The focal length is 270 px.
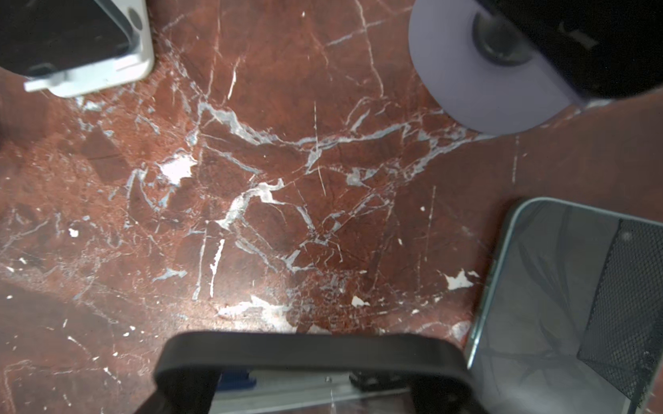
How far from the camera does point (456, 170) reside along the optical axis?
13.5 centimetres

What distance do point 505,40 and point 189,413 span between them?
0.18 meters

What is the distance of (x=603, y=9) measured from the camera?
0.230ft

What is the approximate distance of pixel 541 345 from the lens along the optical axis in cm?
13.0

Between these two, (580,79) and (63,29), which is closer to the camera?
(580,79)

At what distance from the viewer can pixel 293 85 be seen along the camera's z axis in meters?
0.14

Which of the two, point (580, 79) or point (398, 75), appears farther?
point (398, 75)

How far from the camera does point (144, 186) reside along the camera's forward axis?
0.475 ft

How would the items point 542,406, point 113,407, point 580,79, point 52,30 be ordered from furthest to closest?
point 113,407 > point 542,406 > point 52,30 > point 580,79

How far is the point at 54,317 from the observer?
15.3cm

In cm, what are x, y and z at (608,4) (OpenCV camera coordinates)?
(6.4, -4.4, 6.9)

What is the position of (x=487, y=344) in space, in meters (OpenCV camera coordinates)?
(0.071, 0.059, 0.131)

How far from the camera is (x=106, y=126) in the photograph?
144 mm

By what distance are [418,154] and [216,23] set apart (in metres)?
0.12

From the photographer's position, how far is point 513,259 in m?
0.13

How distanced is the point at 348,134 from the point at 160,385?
117 millimetres

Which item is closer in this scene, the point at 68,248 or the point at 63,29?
the point at 63,29

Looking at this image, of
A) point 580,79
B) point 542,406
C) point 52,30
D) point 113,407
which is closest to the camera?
point 580,79

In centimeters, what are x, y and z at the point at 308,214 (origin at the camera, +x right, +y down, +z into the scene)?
(-1.3, 0.4, 14.0)

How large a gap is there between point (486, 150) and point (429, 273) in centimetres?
6.1

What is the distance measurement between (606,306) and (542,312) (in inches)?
0.98

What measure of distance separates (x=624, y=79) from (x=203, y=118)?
0.518ft

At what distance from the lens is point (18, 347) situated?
156 millimetres
